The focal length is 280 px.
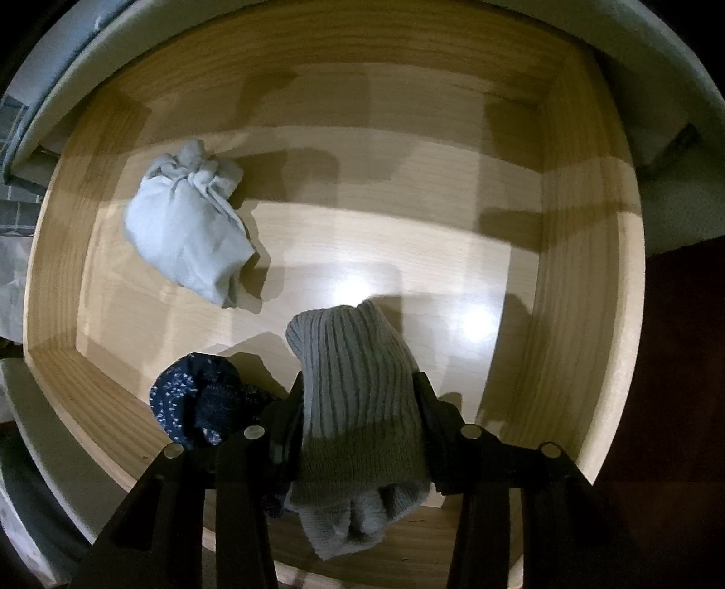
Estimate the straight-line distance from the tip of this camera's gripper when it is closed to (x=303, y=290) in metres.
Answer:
0.063

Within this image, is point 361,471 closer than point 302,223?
Yes

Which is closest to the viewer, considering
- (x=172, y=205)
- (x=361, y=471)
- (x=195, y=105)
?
(x=361, y=471)

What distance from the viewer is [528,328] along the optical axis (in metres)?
0.143

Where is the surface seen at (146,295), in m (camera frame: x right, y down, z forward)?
(-0.168, -0.010, 0.172)

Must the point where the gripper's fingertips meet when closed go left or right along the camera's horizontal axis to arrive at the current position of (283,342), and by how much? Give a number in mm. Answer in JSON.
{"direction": "left", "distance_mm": 46}

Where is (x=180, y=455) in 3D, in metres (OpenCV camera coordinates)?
(-0.054, 0.044, 0.062)

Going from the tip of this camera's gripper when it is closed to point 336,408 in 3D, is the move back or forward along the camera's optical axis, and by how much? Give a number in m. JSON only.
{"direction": "back", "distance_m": 0.042}

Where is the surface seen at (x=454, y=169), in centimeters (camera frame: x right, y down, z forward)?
(5.6, -8.3, 14.7)

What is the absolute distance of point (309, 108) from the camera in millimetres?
161

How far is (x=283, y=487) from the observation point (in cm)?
6.7

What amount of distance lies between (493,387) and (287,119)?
0.729 feet

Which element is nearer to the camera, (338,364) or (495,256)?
(338,364)

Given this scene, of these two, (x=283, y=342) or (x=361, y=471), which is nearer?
(x=361, y=471)

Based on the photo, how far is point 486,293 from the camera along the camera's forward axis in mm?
145

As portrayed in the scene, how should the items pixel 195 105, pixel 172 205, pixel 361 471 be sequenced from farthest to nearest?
pixel 195 105 → pixel 172 205 → pixel 361 471

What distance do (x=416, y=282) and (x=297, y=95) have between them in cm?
16.7

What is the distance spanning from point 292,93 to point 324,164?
8.1cm

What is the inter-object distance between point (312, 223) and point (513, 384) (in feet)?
0.498

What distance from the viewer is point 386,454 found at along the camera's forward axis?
78 mm

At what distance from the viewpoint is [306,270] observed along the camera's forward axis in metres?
0.156

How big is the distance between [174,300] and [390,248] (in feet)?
0.500

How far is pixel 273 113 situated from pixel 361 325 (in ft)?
0.569

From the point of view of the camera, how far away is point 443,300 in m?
0.147

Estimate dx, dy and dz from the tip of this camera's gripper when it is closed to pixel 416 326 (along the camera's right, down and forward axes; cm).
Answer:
(2.9, -2.6, 1.9)

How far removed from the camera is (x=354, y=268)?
0.153 metres

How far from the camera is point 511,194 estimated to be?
0.466 feet
